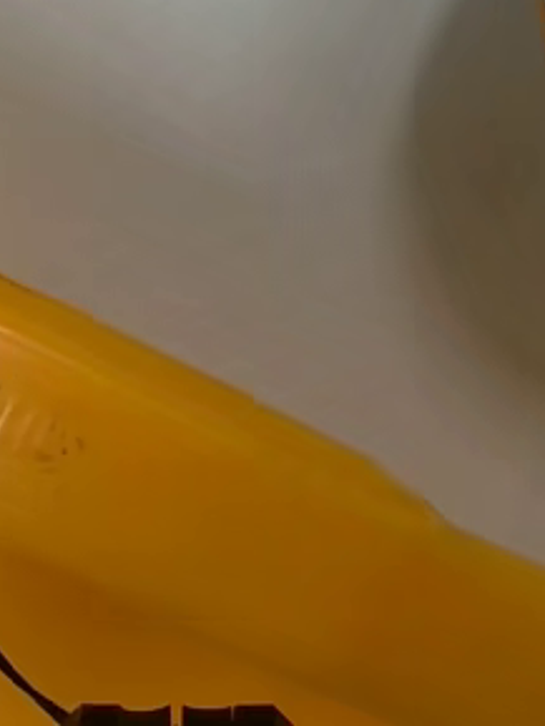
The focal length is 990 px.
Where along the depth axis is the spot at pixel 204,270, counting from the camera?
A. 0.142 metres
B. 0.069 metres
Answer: A.
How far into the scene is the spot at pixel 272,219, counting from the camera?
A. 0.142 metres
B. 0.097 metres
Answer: A.
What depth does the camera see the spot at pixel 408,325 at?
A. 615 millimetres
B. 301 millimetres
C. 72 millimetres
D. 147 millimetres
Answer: D.
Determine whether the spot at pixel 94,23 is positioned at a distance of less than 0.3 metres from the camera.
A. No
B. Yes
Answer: B.
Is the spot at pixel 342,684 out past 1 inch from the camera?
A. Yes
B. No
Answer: A.
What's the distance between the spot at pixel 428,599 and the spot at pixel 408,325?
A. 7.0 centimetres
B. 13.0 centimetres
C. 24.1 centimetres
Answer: A.
